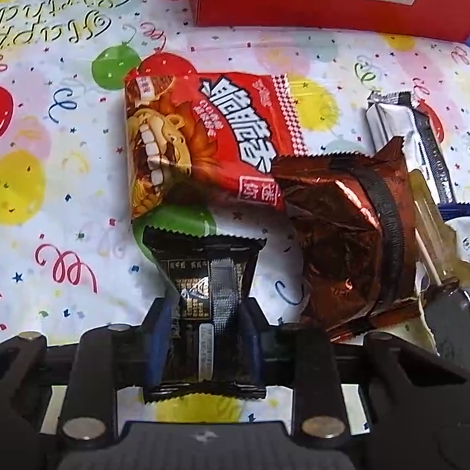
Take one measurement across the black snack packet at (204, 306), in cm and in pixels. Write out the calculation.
Real size ≈ 6.2 cm
Opposite edges: (204, 236), (204, 392)
Size in the image = 392 − 236 = 156 px
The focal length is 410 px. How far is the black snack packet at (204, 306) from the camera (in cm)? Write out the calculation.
Depth = focal length × real size ÷ size in the image = 410 × 6.2 ÷ 156 = 16.3 cm
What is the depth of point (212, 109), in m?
0.218
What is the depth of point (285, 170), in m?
0.175
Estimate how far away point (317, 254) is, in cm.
18.9
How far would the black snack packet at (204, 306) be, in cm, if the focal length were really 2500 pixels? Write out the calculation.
Depth = focal length × real size ÷ size in the image = 2500 × 6.2 ÷ 156 = 99.4 cm
